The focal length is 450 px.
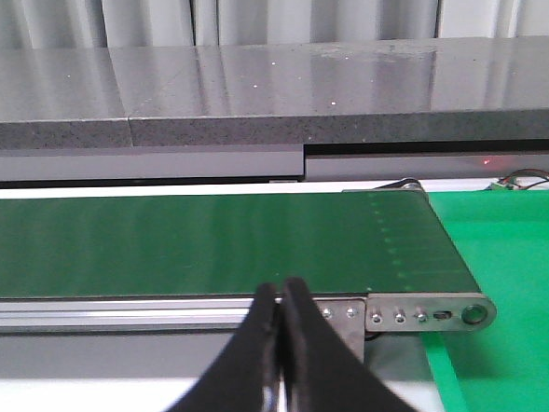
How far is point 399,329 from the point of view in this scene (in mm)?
296

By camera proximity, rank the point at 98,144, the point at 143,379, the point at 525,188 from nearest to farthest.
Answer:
the point at 143,379 → the point at 525,188 → the point at 98,144

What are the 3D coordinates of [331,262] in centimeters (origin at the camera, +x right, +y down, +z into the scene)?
(4.1, 4.0, 32.7)

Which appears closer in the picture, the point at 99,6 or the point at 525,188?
the point at 525,188

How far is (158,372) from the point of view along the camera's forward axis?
34.0 centimetres

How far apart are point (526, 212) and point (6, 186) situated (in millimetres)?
641

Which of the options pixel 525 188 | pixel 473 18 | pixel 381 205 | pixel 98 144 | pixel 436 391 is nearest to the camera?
pixel 436 391

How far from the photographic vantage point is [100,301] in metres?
0.308

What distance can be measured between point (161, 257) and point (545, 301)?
1.007 ft

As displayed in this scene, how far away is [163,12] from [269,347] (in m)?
1.025

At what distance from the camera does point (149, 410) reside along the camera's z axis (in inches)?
12.26

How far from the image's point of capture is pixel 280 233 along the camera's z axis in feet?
1.197

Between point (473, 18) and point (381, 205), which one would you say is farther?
point (473, 18)

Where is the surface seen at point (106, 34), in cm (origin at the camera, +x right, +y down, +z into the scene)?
(-37.3, -38.3, 101.8)

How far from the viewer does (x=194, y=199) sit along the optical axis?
425 mm

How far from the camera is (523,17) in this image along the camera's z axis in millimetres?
963

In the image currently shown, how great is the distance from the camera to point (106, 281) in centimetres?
32.2

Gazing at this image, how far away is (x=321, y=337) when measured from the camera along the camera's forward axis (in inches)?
3.38

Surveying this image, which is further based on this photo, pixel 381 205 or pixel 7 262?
pixel 381 205

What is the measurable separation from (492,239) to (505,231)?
22mm

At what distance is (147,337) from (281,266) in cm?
13.1

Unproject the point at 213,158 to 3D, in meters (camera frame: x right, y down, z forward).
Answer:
(-0.080, -0.062, 0.601)

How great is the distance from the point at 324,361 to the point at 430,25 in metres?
1.053
